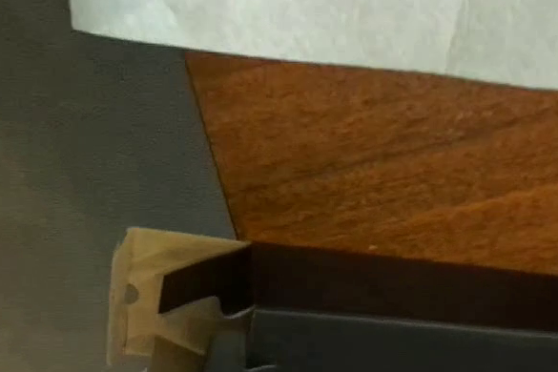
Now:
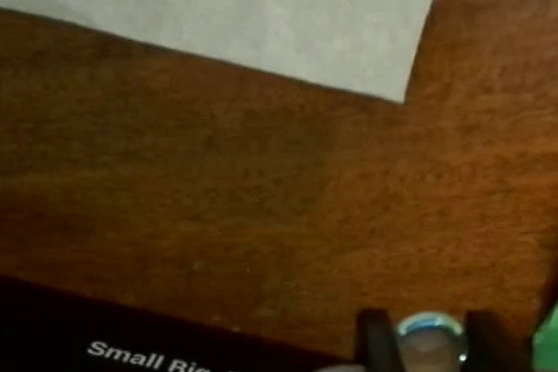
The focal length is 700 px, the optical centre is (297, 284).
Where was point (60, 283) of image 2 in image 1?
[511, 265]
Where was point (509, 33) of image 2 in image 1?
out of view
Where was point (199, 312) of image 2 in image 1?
out of view
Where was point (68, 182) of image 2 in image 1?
[536, 194]
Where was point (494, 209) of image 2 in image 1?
out of view
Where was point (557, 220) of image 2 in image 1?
out of view
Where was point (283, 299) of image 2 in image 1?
out of view
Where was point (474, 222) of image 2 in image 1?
out of view
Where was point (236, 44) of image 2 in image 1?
out of view
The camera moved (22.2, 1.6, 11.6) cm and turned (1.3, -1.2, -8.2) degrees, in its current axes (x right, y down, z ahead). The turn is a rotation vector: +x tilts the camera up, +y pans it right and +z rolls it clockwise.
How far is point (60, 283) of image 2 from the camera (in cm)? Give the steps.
In image 1: (511, 265)
Lens distortion: small
With the camera's turn undone = (511, 265) rotated by (-1.3, 1.2, 8.2) degrees = (527, 313)
Shift in x = 527 − 60 = 467 px
Pixels from centre = 527 − 297 = 230 px
Depth = (focal length × move right − pixels from centre × move ahead) ÷ shift = (700 × 22.2 − 230 × 11.6) ÷ 467 = (15540 − 2668) ÷ 467 = 12872 ÷ 467 = 27.6 cm
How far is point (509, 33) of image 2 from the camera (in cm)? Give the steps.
In image 1: out of view, so can't triangulate
Depth ≈ 22.3 cm
